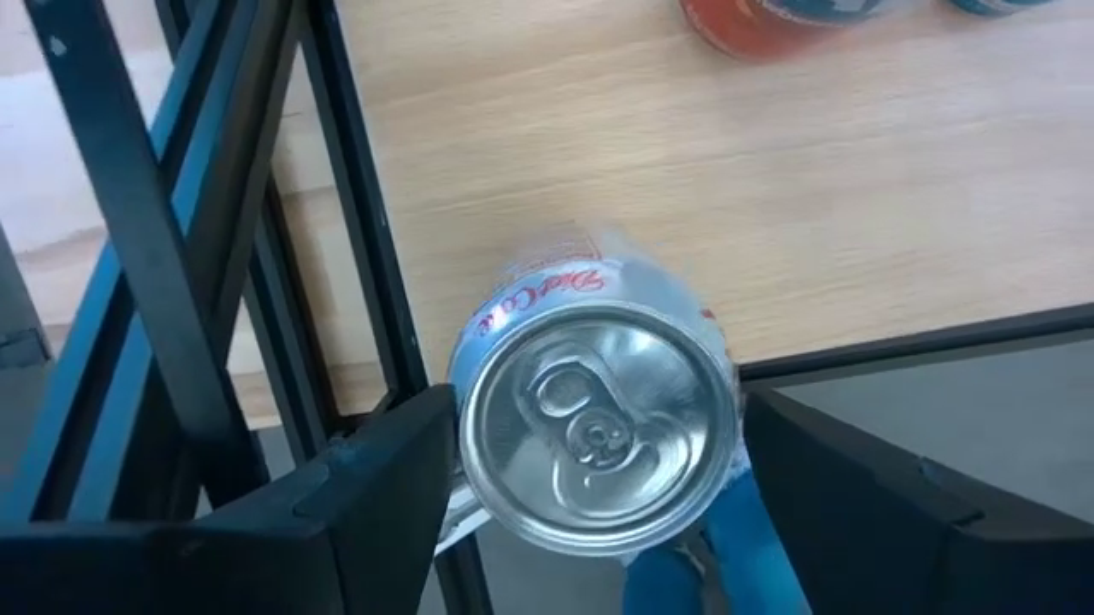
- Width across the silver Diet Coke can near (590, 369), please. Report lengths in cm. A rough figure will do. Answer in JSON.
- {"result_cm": 6}
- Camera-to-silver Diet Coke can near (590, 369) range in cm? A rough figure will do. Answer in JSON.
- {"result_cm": 10}
